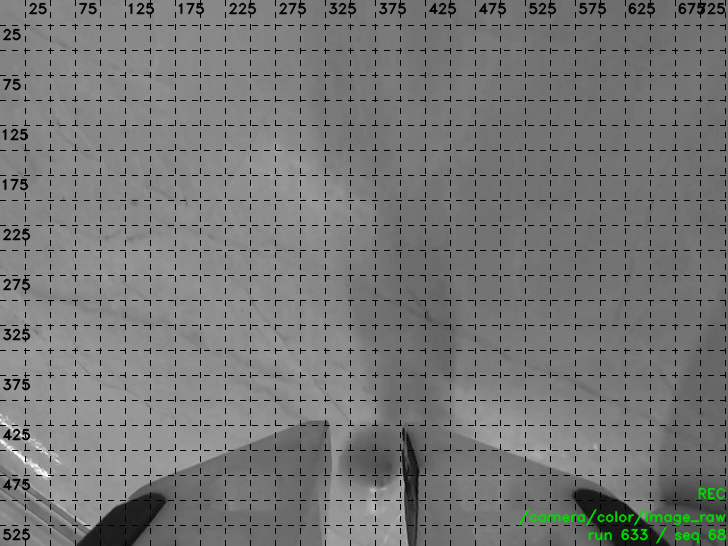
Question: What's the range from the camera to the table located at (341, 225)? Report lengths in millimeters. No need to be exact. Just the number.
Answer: 92

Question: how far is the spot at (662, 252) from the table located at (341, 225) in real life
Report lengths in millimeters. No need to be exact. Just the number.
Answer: 56

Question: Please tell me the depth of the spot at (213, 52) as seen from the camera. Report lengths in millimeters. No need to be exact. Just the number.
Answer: 84

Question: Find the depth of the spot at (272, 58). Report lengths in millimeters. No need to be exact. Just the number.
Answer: 80

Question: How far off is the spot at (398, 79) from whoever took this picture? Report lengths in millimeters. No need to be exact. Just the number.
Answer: 74

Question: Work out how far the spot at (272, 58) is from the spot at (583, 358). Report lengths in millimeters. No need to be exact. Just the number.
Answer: 80

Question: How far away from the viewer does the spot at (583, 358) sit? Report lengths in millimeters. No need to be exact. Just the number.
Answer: 87

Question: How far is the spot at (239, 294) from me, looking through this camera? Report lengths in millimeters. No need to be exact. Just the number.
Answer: 113

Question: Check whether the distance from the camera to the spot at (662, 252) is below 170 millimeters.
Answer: Yes

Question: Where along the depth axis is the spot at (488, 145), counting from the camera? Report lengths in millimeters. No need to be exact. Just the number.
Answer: 74

